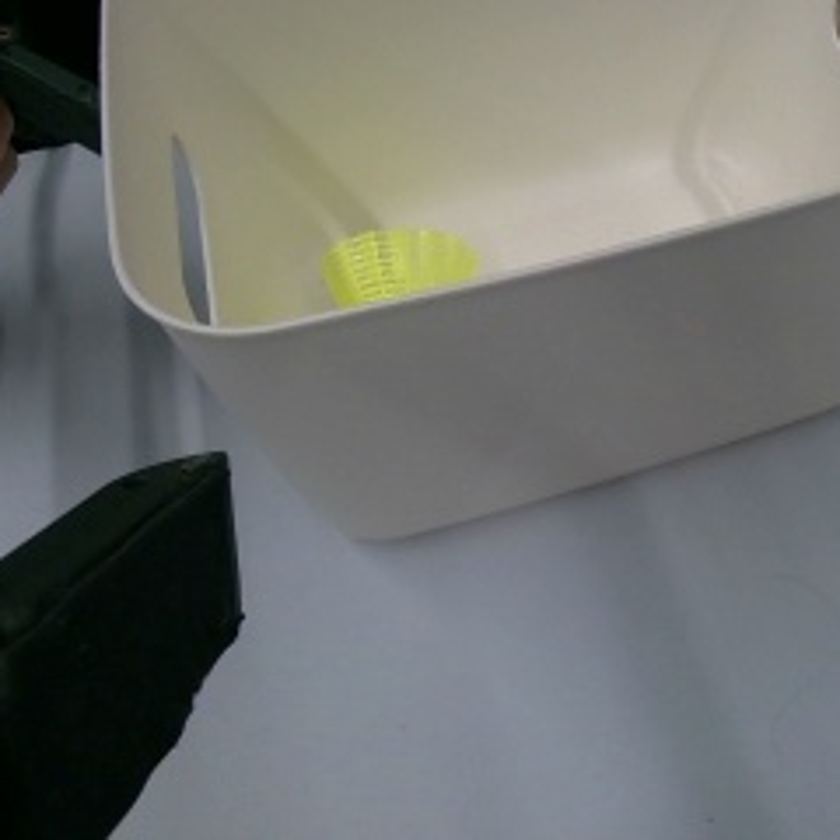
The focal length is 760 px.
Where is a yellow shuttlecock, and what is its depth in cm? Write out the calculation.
Position in the image: (386, 264)
Endpoints: (327, 274), (469, 251)
Size in the image = sqrt((469 - 327)**2 + (274 - 251)**2) = 144 px
Real size ~ 5.5 cm
Distance from the camera = focal length * real size / size in the image = 760 * 5.5 / 144 = 29.0 cm
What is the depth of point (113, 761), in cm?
6.1
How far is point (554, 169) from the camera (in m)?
0.375
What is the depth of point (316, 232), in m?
0.349
